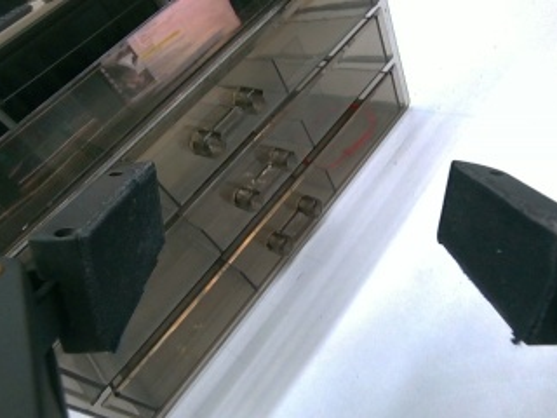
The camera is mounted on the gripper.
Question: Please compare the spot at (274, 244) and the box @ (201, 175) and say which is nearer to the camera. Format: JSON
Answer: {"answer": "box @ (201, 175)"}

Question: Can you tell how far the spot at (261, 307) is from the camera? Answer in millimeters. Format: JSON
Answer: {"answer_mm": 190}

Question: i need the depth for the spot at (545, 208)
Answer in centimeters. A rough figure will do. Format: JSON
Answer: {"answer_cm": 8}

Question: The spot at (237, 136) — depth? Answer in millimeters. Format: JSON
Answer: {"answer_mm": 159}

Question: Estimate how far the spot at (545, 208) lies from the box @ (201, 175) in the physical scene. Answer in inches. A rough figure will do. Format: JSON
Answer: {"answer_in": 5}

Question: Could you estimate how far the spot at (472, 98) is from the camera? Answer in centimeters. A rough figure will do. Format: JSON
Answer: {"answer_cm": 22}

